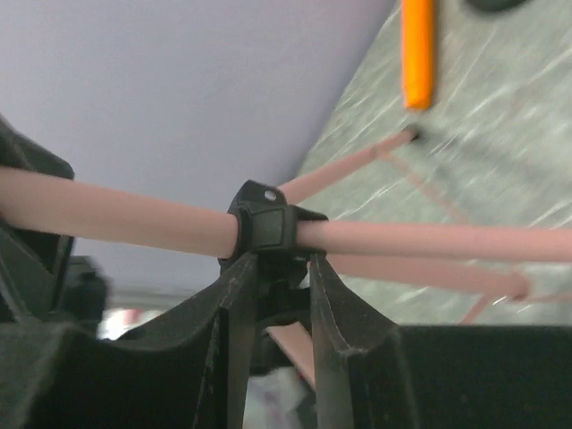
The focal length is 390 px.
How far from the camera would you say the spot at pixel (287, 174) is? Answer in a sentence.
Answer:
The spot at pixel (287, 174) lies at roughly 69.9 cm from the camera.
I'd like to know how much farther the spot at pixel (480, 222) is than the black hub at (273, 228) from where the camera is. Answer in a sentence.
Answer:
Measured from the camera, the spot at pixel (480, 222) sits behind the black hub at (273, 228) by 20.3 cm.
Camera-to-spot at pixel (402, 332) range? Answer in a sentence.
Answer:
Along the camera's viewing axis, the spot at pixel (402, 332) is 3.3 cm out.
Which of these two is further from the camera: the spot at pixel (37, 292), the spot at pixel (288, 387)? Answer in a sentence.
Answer:
Between the spot at pixel (37, 292) and the spot at pixel (288, 387), the one lying at greater depth is the spot at pixel (288, 387).
